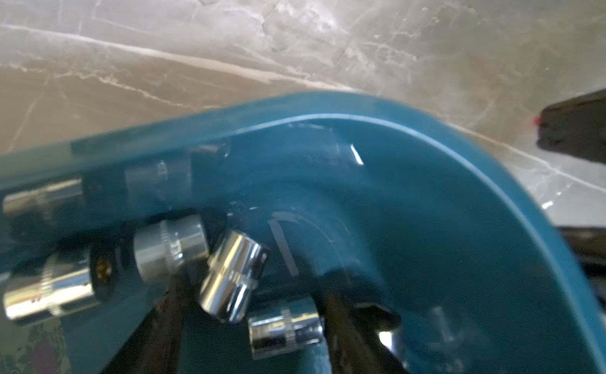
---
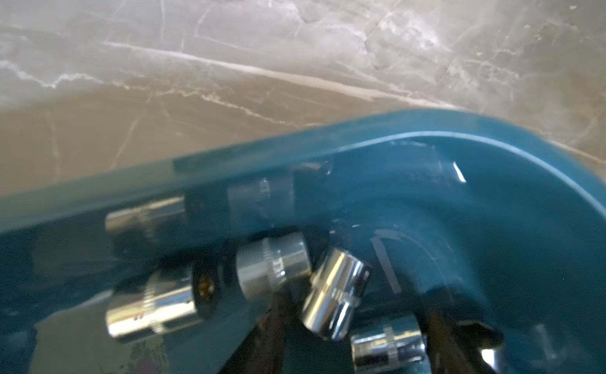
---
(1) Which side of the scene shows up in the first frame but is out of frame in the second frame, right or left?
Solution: Right
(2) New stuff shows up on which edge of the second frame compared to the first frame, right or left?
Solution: Left
